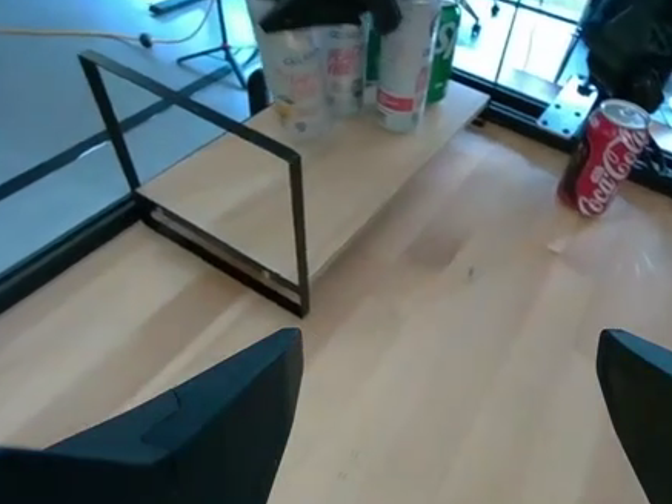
sensor-to-point at (x=548, y=394) distance (cm):
40.4
the point at (x=425, y=308) z-depth (cm):
46.5
closest to lens, the point at (x=474, y=283) or the point at (x=29, y=142):
point at (x=474, y=283)
the point at (x=425, y=308) to the point at (x=172, y=83) straight line (cm):
219.6
the point at (x=172, y=83) z-depth (cm):
234.6
viewer distance to the point at (x=395, y=328) (cm):
44.9
